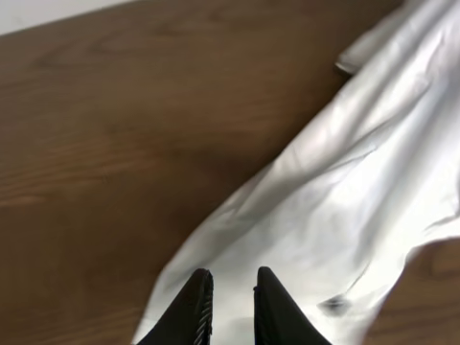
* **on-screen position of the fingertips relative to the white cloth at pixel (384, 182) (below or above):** Below.
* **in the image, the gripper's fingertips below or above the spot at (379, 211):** Below.
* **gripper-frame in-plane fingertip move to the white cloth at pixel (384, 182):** 18.3 centimeters to the right / 9.6 centimeters down.
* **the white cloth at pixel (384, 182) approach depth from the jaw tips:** 24.8 centimeters.
